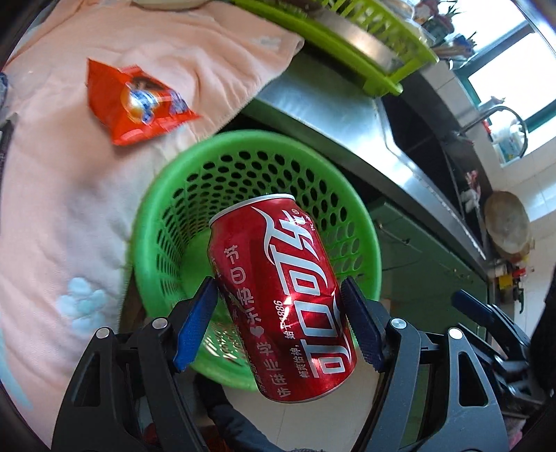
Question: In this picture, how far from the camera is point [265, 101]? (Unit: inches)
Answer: roughly 8.2 inches

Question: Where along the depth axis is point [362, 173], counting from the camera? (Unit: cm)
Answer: roughly 28.1 centimeters

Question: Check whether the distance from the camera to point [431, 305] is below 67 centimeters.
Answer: no

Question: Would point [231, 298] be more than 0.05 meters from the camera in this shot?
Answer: yes

